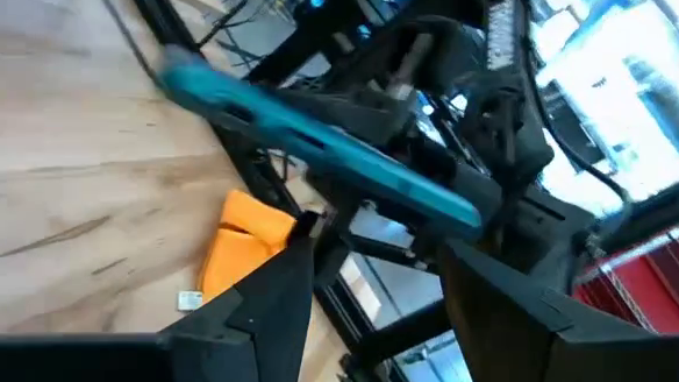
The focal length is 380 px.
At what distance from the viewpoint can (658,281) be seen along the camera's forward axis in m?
2.437

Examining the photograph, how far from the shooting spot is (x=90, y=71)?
0.463 metres

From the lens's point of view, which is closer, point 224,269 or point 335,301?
point 224,269

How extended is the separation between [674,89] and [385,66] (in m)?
3.331

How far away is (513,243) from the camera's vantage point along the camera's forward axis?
0.235m

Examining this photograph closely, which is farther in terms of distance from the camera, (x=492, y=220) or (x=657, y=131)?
(x=657, y=131)

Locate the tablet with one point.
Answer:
(317, 135)

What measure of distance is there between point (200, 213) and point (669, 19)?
343.1cm

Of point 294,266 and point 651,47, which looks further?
point 651,47

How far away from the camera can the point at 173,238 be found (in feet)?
1.361

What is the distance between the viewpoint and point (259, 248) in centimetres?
51.5

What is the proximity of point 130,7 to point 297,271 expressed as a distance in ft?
2.314

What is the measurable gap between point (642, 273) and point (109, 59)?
10.294 ft

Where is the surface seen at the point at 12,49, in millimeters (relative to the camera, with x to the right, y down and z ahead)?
(-338, -146, 390)

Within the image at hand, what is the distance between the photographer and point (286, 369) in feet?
0.253

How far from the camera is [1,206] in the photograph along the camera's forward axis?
297mm

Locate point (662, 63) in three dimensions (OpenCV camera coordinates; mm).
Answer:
(2266, -894, 2582)

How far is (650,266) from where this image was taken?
96.39 inches
